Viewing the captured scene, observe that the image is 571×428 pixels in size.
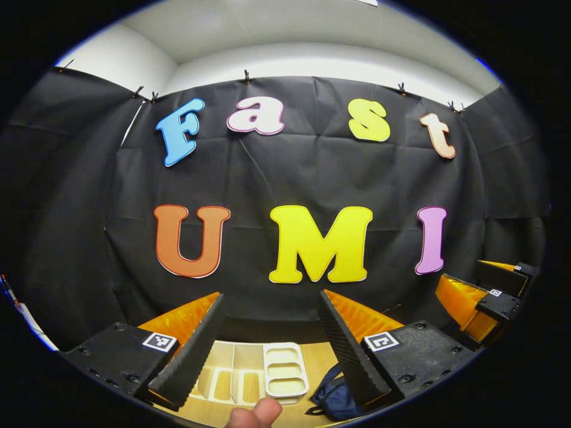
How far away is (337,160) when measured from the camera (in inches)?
17.49

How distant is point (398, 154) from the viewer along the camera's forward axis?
46.4cm

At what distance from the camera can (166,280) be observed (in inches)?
15.77

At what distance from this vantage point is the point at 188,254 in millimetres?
409

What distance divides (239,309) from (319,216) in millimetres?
349

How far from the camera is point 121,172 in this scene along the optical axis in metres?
0.367

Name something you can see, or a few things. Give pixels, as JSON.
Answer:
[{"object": "desk", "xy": [316, 362]}, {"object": "white bookshelf", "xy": [253, 377]}]

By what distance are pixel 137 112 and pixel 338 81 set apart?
25.85 inches

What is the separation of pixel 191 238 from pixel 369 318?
425 mm

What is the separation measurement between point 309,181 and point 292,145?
0.109m

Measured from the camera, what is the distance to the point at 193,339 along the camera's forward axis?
63mm

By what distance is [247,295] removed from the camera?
1.425 ft

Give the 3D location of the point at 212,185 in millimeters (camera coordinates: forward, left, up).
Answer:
(413, 172, 78)

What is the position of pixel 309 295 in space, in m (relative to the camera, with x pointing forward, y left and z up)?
(0.459, -0.067, -0.247)

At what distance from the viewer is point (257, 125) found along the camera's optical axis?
0.419 meters
